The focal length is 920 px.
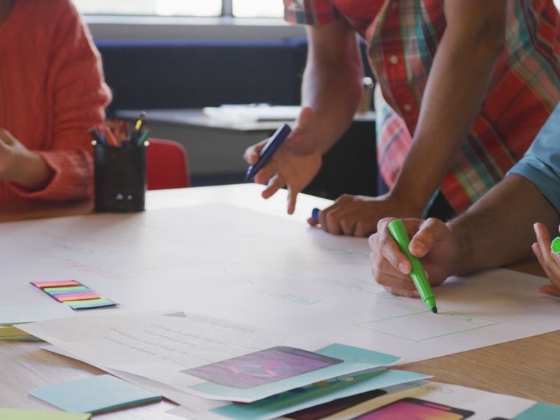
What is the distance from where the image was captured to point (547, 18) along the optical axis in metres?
1.81

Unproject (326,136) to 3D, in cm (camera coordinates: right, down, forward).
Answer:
(9, -15, 184)

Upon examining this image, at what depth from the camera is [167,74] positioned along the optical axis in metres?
5.03

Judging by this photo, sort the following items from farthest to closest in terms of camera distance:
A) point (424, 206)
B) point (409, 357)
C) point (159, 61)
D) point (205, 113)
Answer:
point (159, 61) → point (205, 113) → point (424, 206) → point (409, 357)

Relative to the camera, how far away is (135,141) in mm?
1656

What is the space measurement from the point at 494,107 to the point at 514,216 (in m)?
0.52

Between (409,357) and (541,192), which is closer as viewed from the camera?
(409,357)

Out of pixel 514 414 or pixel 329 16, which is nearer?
pixel 514 414

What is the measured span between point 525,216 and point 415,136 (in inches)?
13.4

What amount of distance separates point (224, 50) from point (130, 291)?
13.7 ft

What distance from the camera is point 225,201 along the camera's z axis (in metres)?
1.78

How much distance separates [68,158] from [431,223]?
0.86 m

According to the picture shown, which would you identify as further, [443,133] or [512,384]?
[443,133]

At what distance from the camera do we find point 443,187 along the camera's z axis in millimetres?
1788

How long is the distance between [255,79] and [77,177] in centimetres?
359

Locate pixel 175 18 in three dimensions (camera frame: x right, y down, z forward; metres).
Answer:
(-0.60, -1.10, 5.31)

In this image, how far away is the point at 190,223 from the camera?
5.10 feet

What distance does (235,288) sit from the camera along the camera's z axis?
112cm

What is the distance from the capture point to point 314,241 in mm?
1417

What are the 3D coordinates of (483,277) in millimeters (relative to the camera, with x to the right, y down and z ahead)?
(265, 88, 1191)

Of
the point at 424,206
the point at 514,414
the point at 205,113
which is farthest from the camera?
the point at 205,113

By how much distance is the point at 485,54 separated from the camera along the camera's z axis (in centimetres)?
156

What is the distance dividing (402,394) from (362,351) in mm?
90
